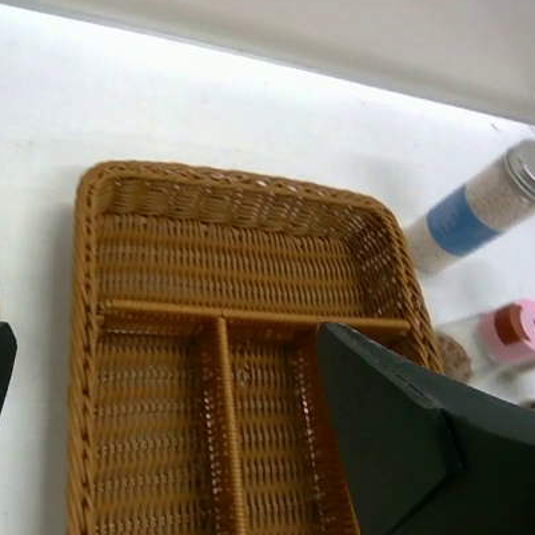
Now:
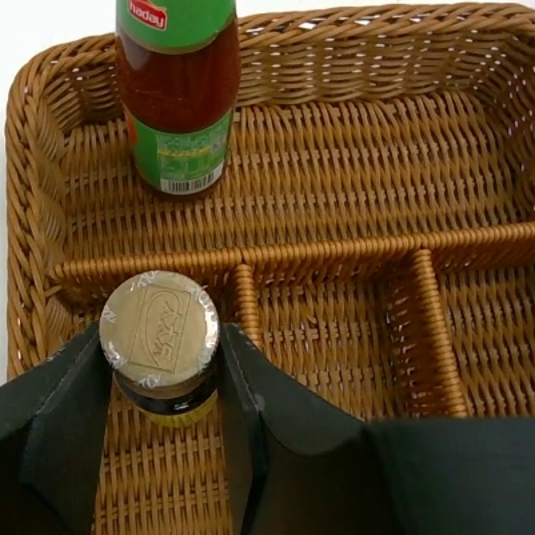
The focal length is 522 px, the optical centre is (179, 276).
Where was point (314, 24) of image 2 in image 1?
[265, 183]
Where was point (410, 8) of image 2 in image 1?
[318, 186]
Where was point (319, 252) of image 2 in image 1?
[265, 317]
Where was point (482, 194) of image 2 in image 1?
[347, 302]
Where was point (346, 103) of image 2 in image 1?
[272, 233]
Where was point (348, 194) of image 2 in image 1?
[271, 289]
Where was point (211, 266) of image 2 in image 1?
[202, 316]
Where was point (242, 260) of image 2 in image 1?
[221, 315]
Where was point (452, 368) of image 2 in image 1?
hidden
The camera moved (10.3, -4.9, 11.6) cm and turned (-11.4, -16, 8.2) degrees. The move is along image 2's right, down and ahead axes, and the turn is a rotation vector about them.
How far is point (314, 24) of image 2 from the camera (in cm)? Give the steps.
In image 1: (265, 183)
Lens distortion: small
Corrected for the turn = (265, 183) rotated by (11.4, 16, -8.2) degrees = (412, 31)
Parallax in x = 412 - 314 = 98 px
Pixels from centre = 412 - 179 = 233 px
Depth = (focal length * move right - pixels from centre * move ahead) / parallax = (522 * 10.3 - 233 * 11.6) / 98 = (5376.6 - 2702.8) / 98 = 2673.8 / 98 = 27.3 cm
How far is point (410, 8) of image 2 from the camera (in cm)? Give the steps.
In image 1: (318, 186)
Lens distortion: small
Corrected for the turn = (318, 186) rotated by (11.4, 16, -8.2) degrees = (481, 19)
Parallax in x = 481 - 410 = 71 px
Pixels from centre = 481 - 179 = 302 px
Depth = (focal length * move right - pixels from centre * move ahead) / parallax = (522 * 10.3 - 302 * 11.6) / 71 = (5376.6 - 3503.2) / 71 = 1873.4 / 71 = 26.4 cm
